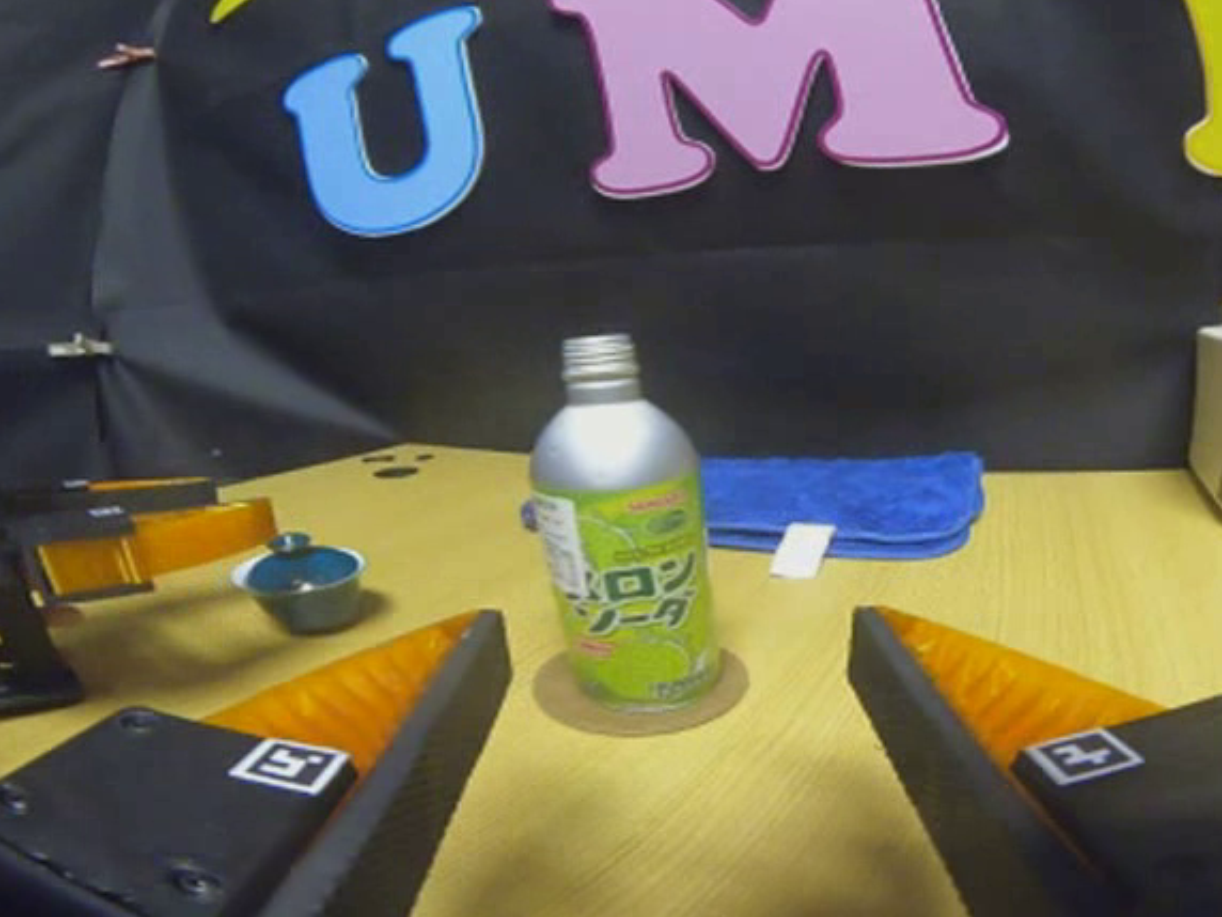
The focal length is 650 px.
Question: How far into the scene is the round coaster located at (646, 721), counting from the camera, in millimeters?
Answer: 239

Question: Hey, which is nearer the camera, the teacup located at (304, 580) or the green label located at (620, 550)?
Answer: green label

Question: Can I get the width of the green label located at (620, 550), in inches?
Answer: 2.3

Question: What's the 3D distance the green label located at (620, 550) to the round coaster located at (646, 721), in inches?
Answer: 3.7

